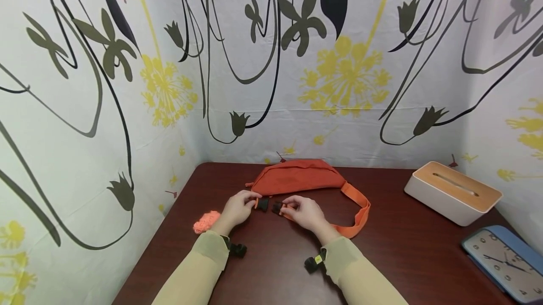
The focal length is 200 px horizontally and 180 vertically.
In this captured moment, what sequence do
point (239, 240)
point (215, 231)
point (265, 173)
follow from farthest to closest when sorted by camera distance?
point (265, 173)
point (239, 240)
point (215, 231)

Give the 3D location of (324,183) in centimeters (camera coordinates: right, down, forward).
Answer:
(19.4, 11.8, 68.6)

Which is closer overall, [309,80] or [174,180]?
[309,80]

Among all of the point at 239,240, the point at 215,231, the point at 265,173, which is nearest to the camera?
the point at 215,231

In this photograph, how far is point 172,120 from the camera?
0.67 m

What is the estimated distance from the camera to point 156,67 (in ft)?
1.92

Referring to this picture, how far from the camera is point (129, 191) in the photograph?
0.50 metres

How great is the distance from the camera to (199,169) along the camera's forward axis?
2.677 feet

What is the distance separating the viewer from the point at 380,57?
1.702 feet

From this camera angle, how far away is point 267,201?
25.66 inches

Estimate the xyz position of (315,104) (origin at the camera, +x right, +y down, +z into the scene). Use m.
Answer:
(0.150, -0.162, 0.624)

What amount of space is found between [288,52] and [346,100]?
0.744ft

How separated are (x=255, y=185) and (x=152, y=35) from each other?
57.6cm

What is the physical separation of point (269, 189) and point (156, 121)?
1.352ft

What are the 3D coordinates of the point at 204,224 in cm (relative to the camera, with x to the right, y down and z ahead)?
(-17.8, 23.3, 58.0)

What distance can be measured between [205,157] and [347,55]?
641 mm

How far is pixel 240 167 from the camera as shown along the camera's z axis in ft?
2.73

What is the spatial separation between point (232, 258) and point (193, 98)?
22.53 inches

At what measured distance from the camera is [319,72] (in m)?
0.56

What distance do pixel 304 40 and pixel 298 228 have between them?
1.860 ft

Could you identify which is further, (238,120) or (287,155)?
(287,155)

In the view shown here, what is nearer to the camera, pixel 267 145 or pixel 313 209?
pixel 313 209

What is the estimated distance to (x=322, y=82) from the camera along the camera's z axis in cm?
57.9
